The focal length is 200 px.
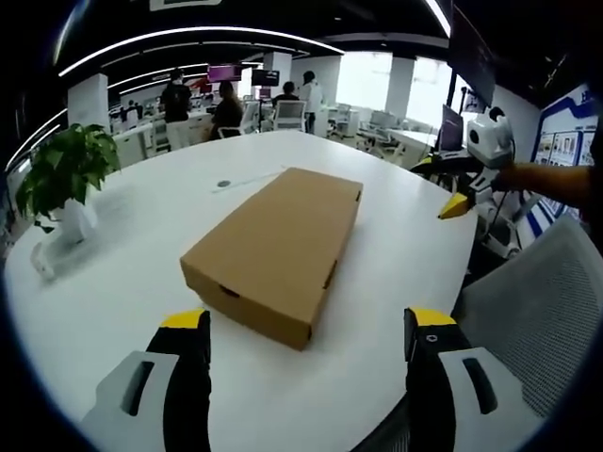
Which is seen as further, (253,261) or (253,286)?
(253,261)

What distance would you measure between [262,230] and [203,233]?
0.19 m

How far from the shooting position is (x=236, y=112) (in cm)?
227.1

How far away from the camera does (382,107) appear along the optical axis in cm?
417.1

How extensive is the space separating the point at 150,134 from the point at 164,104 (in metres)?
0.62

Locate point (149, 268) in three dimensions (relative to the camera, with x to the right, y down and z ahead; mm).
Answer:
(-278, 80, 258)

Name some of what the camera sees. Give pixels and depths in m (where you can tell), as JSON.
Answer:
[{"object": "grey mesh chair", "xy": [542, 301]}, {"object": "big round white table", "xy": [122, 282]}, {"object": "small round disc", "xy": [223, 184], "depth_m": 0.515}, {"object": "potted plant", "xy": [64, 179]}, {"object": "shoe box", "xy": [279, 245], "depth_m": 0.217}]

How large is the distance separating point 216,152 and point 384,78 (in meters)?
5.12

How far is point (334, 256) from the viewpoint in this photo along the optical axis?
0.692 feet

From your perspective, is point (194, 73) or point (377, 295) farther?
point (194, 73)

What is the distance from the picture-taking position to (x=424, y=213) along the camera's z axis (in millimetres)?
484

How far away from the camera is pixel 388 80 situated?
375.3cm

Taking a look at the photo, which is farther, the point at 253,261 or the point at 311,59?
the point at 311,59

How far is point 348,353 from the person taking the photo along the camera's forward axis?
0.659 ft

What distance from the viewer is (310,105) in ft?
10.42

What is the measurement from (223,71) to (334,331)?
3653mm

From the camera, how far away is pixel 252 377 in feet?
0.55

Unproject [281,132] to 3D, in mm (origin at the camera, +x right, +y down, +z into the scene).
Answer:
(-161, -543, 1093)
